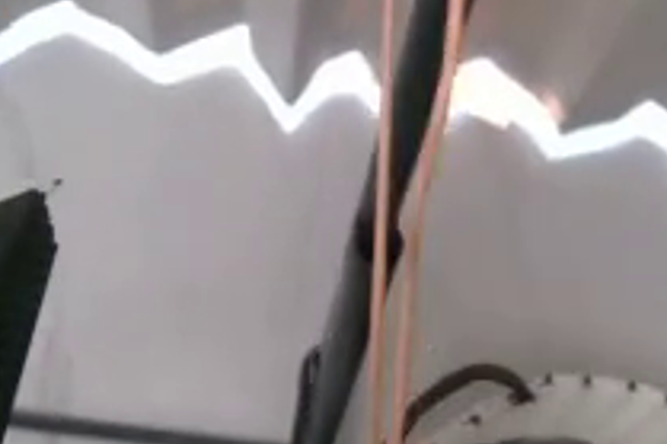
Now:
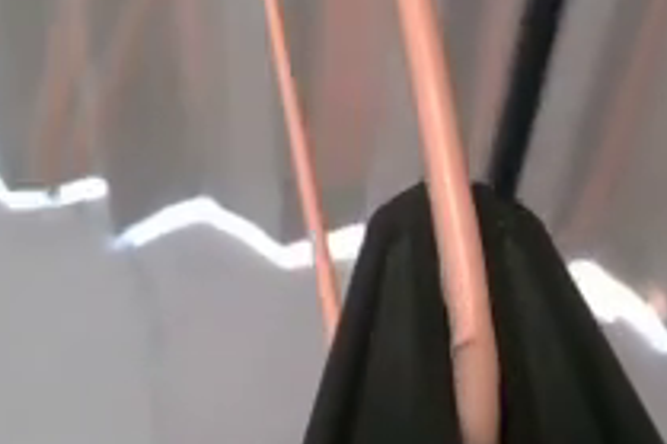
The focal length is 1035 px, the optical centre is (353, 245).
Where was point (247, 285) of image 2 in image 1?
[122, 105]
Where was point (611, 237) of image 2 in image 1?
[505, 42]
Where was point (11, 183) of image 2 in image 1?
out of view
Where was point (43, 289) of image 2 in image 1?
out of view
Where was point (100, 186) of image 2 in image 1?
out of view
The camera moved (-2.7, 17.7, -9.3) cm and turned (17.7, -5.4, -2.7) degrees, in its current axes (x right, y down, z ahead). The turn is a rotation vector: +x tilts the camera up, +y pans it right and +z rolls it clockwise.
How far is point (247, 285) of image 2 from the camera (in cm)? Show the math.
Match in image 1: (122, 105)
Lens distortion: small
Corrected for the turn = (122, 105) rotated by (-17.7, 5.4, 2.7) degrees = (222, 419)
Parallax in y = 419 - 285 = 134 px
Pixels from centre = 419 - 245 = 174 px
Depth = (focal length · move down - pixels from centre · move ahead) / parallax = (1035 · 17.7 - 174 · (-9.3)) / 134 = (18319.5 - (-1618.2)) / 134 = 19937.7 / 134 = 148.8 cm
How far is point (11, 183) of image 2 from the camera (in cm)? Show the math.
Match in image 1: out of view, so can't triangulate
Estimated depth ≈ 153.2 cm
